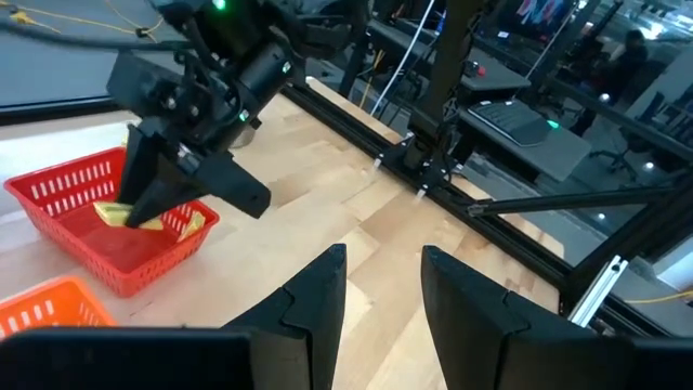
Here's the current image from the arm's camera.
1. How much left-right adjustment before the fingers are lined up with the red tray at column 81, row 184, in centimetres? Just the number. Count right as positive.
-30.1
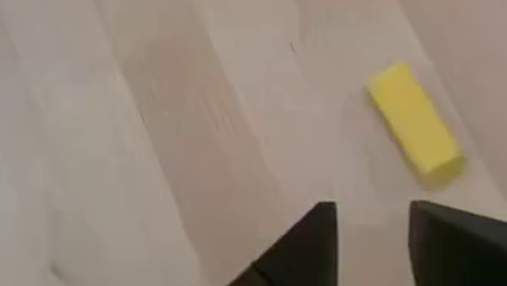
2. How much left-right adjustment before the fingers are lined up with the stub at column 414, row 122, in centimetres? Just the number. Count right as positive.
+2.8
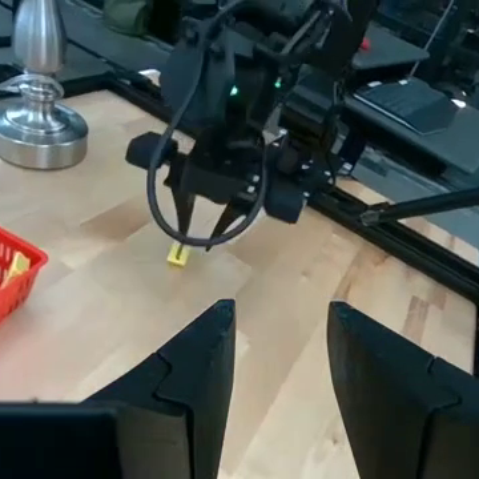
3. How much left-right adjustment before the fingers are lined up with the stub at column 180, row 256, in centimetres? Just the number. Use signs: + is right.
-8.1
